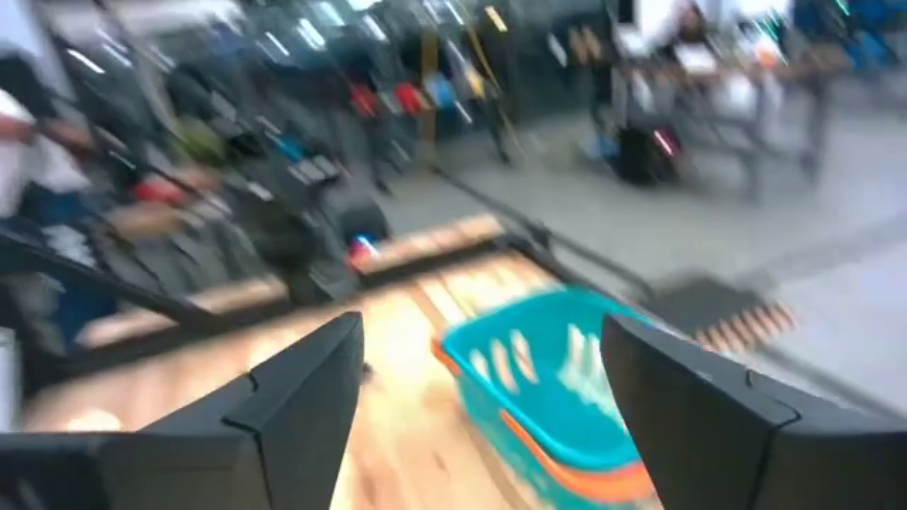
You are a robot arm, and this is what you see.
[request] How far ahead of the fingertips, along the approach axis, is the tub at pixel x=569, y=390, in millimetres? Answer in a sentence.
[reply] Only counting the approach direction, the tub at pixel x=569, y=390 is forward of the fingertip plane by 305 millimetres.
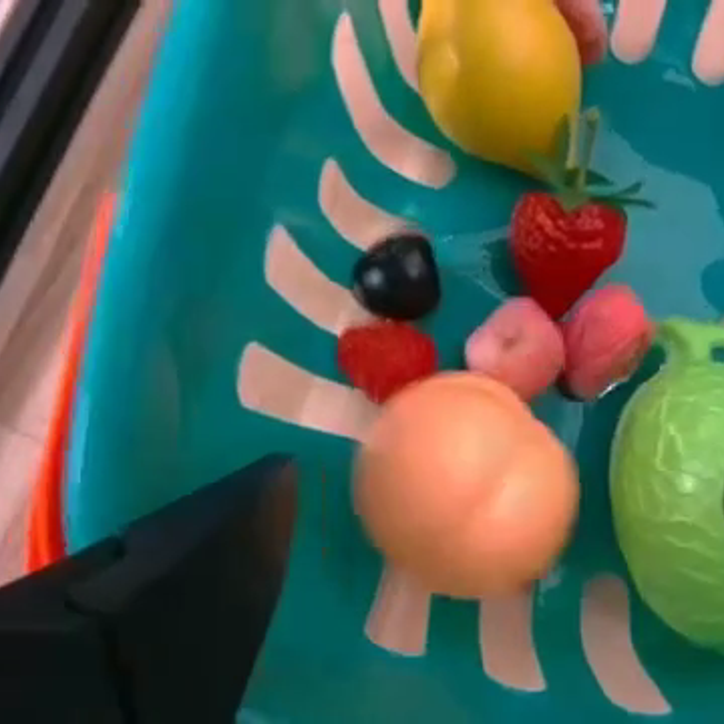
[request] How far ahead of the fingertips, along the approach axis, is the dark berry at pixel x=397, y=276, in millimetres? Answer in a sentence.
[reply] Only counting the approach direction, the dark berry at pixel x=397, y=276 is forward of the fingertip plane by 73 millimetres.
